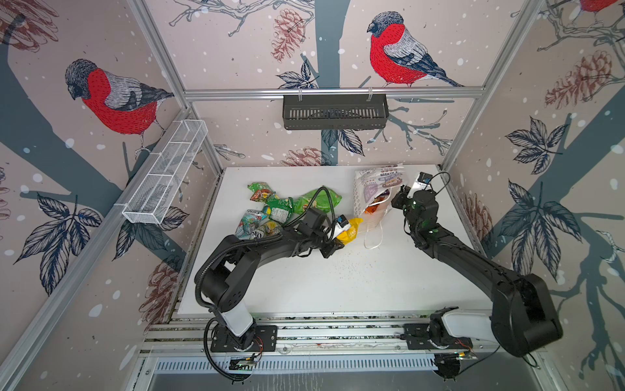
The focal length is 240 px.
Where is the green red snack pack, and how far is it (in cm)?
(261, 191), 105.6 cm
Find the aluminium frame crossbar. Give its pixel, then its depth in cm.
(188, 94), 93.4 cm
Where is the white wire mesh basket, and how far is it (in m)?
(147, 205), 0.700 m
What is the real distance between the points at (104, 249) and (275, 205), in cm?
56.0
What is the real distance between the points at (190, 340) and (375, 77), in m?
1.126
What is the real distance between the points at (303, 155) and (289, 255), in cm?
66.8
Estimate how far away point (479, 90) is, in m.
0.928
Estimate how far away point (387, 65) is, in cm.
89.6
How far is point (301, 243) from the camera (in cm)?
66.6
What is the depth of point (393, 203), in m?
0.771
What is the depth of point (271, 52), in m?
0.857
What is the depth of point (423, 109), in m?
1.027
